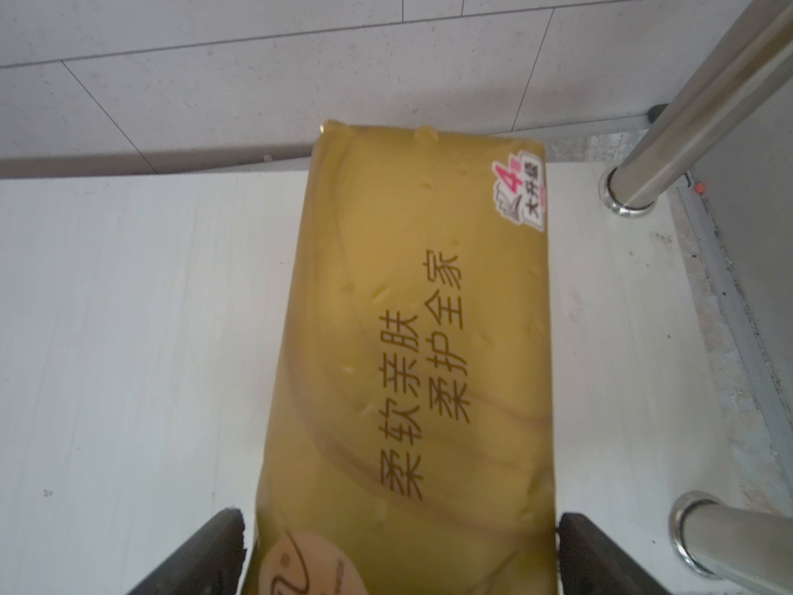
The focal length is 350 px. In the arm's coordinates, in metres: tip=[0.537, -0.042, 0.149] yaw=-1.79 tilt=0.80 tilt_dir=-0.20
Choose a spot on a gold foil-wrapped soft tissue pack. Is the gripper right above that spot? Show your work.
Gold foil-wrapped soft tissue pack: pixel (405, 506)
Where the gripper would land: (400, 525)
Error right in the picture ≈ 0.001 m
Error up in the picture ≈ 0.006 m
Picture right, in the arm's axes = (cos(yaw), sin(yaw)) = (cos(-1.79), sin(-1.79)) = (-0.217, -0.976)
Picture up, in the arm's axes = (-sin(yaw), cos(yaw)) = (0.976, -0.217)
Move = error right × picture right + error up × picture up = 0.001 × (-0.217, -0.976) + 0.006 × (0.976, -0.217) = (0.006, -0.002) m
New position = tip + move = (0.537, -0.042) + (0.006, -0.002) = (0.543, -0.044) m
Length of the move = √(0.006² + (-0.002)²) = 0.006 m
Lined up (within 0.02 m)? 0.006 < 0.02, so yes
